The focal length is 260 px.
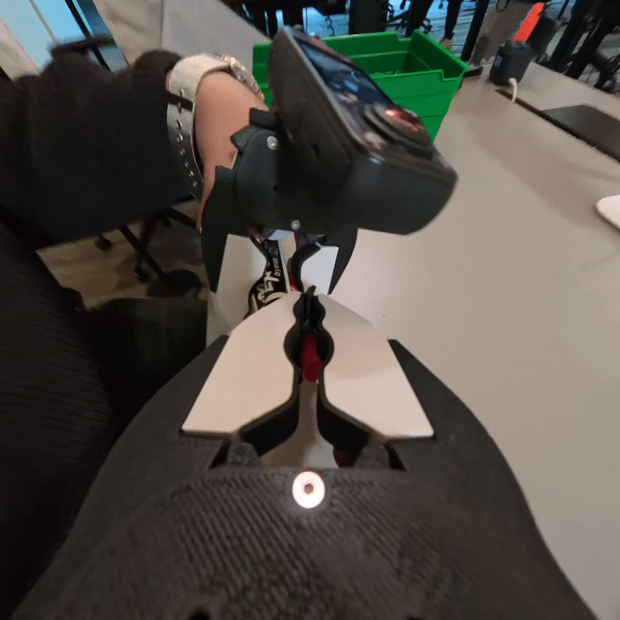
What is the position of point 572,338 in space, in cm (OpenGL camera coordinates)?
(23.0, -2.5, -22.8)

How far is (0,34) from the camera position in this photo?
80.7 cm

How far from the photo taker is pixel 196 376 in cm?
7.9

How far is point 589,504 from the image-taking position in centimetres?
16.6

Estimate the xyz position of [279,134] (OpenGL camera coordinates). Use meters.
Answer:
(-0.015, 0.085, -0.126)

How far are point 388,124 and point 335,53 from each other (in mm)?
70

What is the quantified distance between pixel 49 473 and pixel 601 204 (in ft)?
2.000

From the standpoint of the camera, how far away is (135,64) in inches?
6.71

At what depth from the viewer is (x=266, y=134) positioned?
124 mm

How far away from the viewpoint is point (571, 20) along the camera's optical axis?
1399 millimetres

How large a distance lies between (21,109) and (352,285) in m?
0.286

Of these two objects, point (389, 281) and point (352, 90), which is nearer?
point (352, 90)

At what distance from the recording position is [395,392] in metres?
0.076

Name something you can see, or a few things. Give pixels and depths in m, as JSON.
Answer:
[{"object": "pale table", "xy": [503, 302], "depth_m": 0.253}]

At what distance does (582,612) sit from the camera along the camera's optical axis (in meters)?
0.041

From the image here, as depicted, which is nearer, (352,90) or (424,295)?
(352,90)

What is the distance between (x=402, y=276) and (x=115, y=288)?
4.415 feet

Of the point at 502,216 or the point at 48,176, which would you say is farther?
the point at 502,216
